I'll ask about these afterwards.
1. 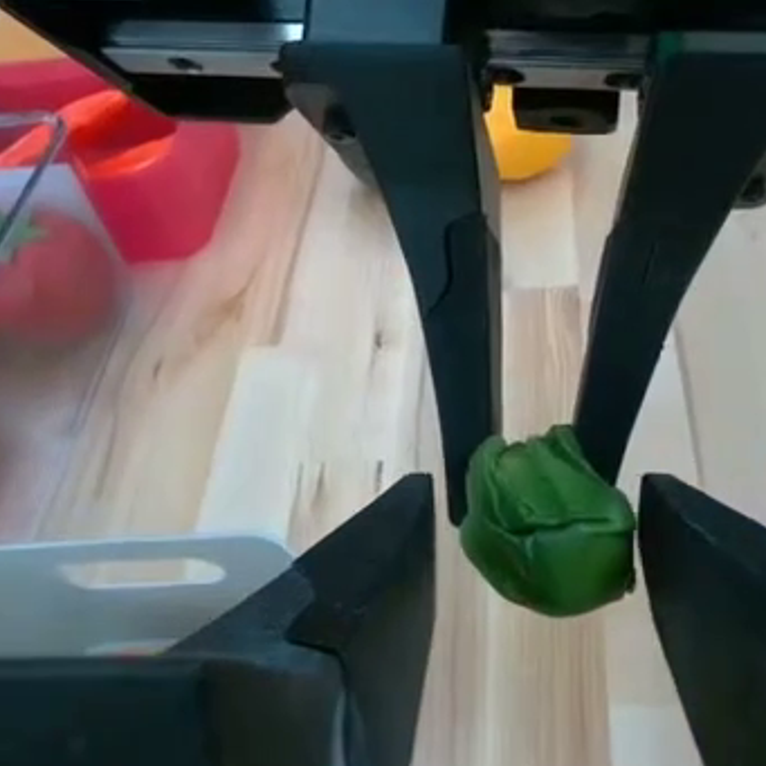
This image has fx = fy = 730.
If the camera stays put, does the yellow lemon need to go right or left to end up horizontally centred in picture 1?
left
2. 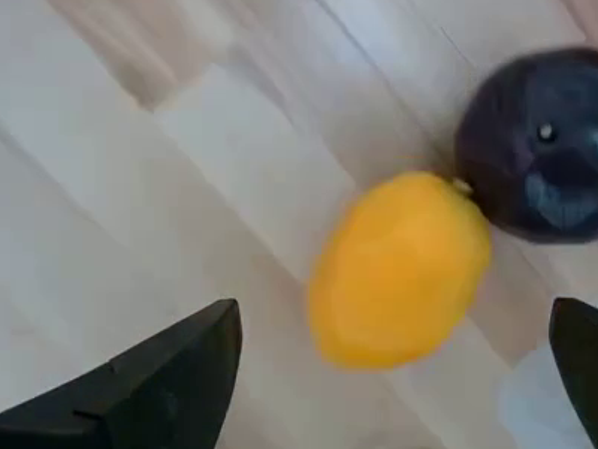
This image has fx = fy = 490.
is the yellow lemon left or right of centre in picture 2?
right
